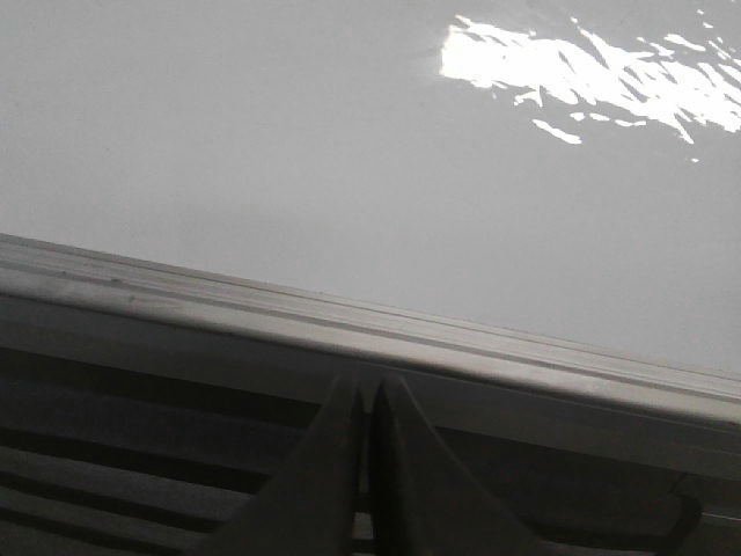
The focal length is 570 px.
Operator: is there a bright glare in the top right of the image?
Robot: Yes, there's a bright glare.
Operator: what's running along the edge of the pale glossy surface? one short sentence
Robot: A metal strip runs along the edge of the pale surface.
Operator: Is the gripper's aim off the rail at pixel (371, 336) by no more than 50 millimetres?
Robot: yes
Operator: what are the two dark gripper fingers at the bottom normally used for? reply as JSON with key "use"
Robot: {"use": "grasping and holding objects"}
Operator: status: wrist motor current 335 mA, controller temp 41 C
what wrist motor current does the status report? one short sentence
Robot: The wrist motor current is 335 mA.
